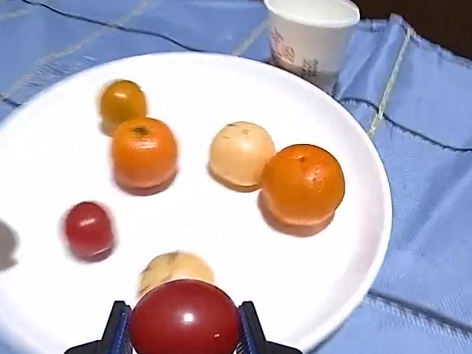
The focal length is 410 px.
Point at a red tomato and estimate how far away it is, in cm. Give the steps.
Location: (183, 325)
Edge pixels: (129, 328), (239, 328)
Size in pixels = 239 - 129 = 110 px
Real size ≈ 3.0 cm
Distance = focal length * real size / size in pixels = 410 * 3.0 / 110 = 11.2 cm
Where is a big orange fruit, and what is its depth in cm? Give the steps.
Location: (302, 187)
Edge pixels: (261, 185), (344, 185)
Size in pixels = 344 - 261 = 83 px
Real size ≈ 4.6 cm
Distance = focal length * real size / size in pixels = 410 * 4.6 / 83 = 22.7 cm
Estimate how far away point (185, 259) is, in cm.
18.8
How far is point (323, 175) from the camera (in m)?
0.211
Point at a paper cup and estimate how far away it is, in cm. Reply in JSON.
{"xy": [313, 21], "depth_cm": 25.6}
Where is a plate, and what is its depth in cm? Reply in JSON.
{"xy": [47, 301], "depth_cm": 21.2}
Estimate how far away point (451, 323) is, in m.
0.195
